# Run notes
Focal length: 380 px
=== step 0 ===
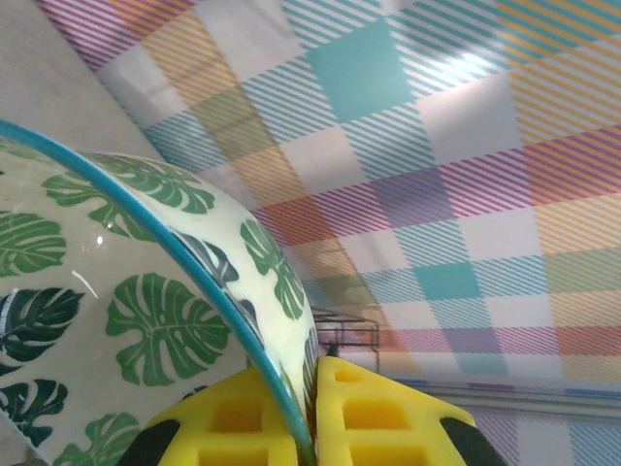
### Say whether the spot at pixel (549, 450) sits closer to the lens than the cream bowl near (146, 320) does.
No.

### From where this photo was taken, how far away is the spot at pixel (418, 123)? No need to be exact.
41cm.

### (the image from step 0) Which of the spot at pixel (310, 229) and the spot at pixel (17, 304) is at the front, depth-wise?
The spot at pixel (17, 304).

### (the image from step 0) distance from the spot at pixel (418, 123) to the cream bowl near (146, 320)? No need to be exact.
36cm.

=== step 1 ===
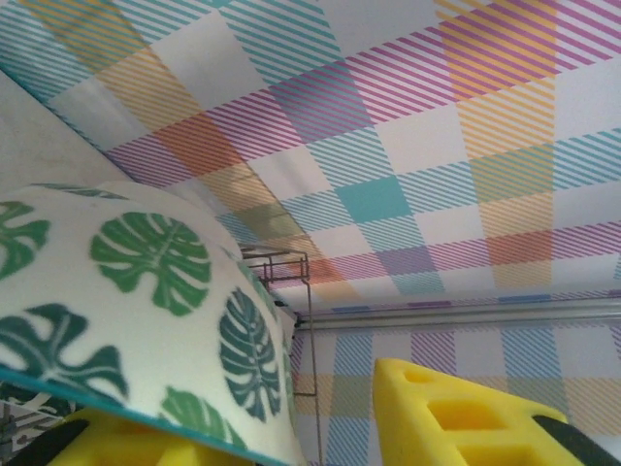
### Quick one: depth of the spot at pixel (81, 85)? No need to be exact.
43cm.

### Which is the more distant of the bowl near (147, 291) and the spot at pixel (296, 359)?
The spot at pixel (296, 359).

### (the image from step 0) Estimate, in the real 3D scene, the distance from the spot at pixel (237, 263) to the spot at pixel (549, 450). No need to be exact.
89cm.

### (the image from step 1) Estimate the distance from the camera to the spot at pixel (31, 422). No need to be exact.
37cm.

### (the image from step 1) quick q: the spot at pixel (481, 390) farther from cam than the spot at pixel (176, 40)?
No.

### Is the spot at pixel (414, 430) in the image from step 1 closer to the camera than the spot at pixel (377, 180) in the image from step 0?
Yes.

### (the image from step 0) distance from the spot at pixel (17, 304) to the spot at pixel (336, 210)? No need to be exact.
44cm.

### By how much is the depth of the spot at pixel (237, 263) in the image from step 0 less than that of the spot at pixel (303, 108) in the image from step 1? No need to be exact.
35cm.

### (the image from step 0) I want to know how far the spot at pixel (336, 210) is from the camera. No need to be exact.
54cm.

